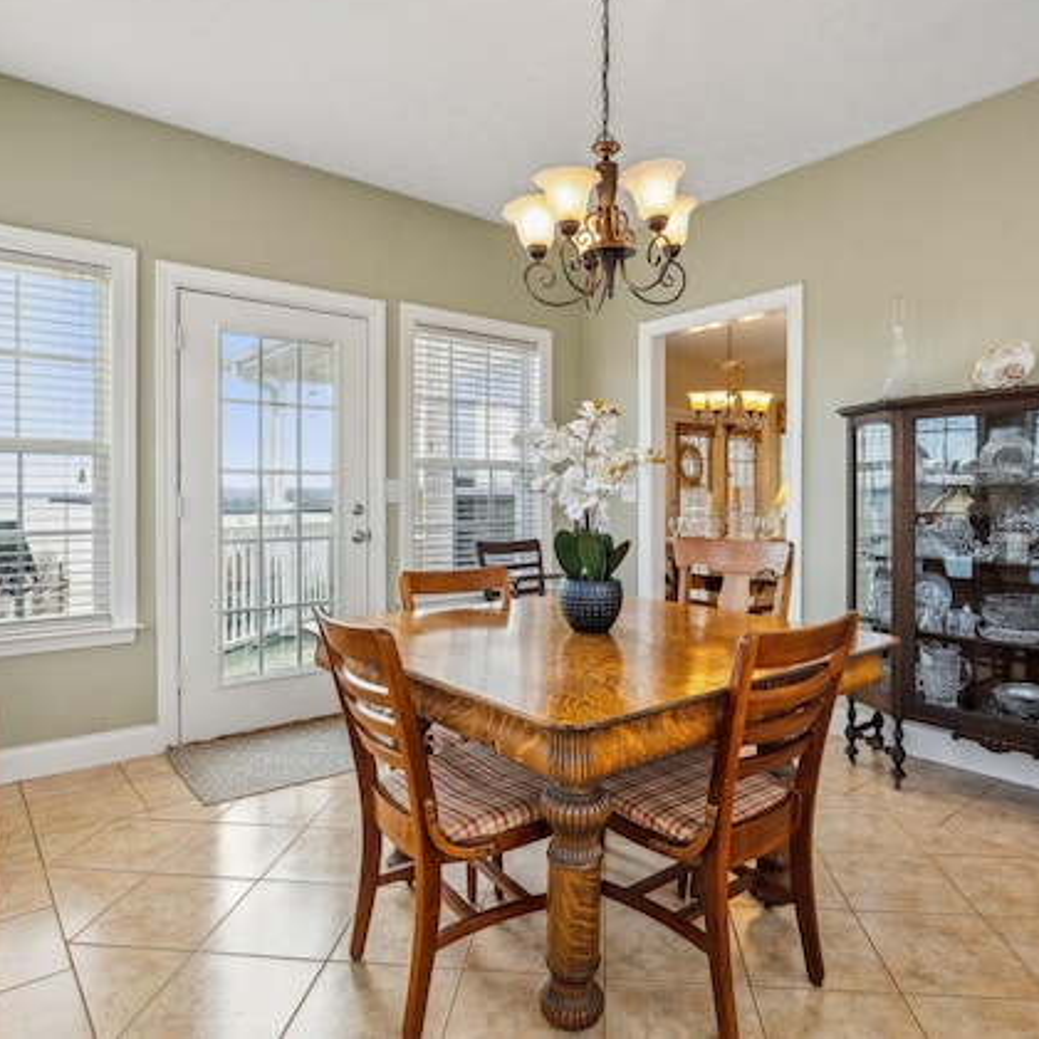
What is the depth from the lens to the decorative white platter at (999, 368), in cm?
282.4
